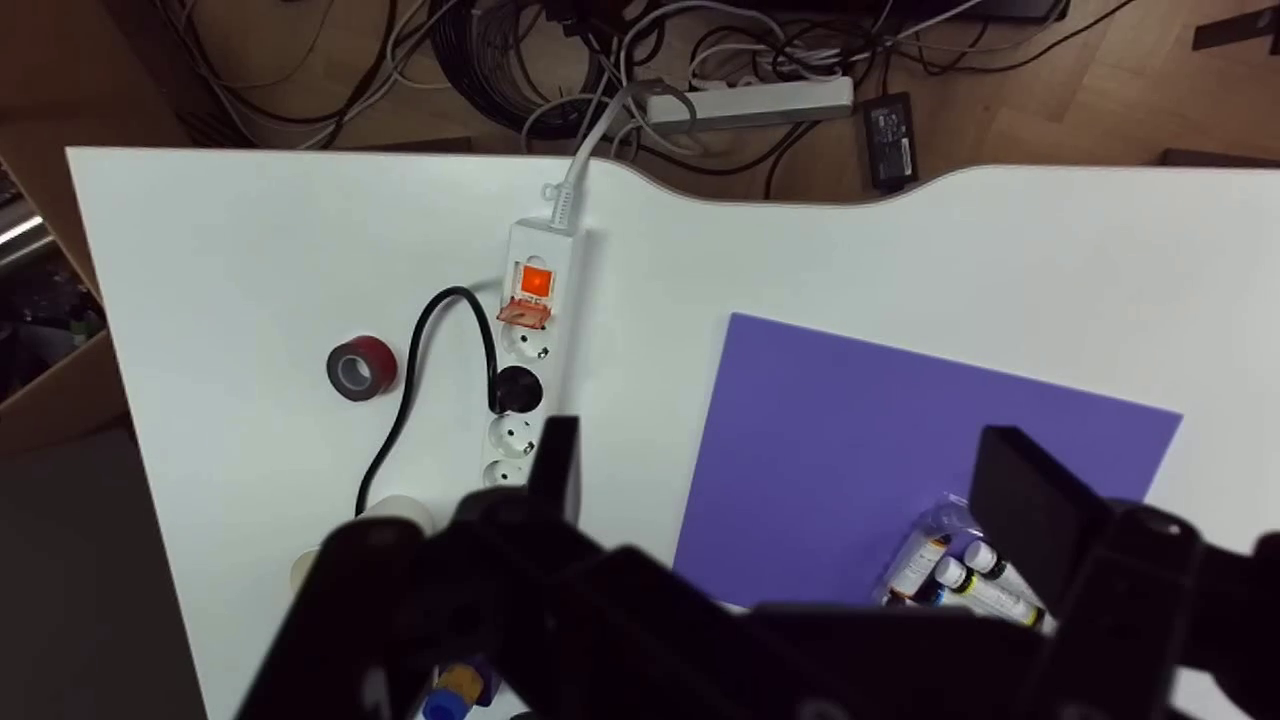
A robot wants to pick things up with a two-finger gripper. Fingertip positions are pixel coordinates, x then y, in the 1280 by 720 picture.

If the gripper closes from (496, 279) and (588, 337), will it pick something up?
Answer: Yes

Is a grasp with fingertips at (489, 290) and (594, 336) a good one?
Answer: Yes

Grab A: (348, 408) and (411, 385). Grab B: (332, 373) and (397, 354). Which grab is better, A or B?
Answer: B

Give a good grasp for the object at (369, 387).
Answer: [[341, 330], [389, 402]]

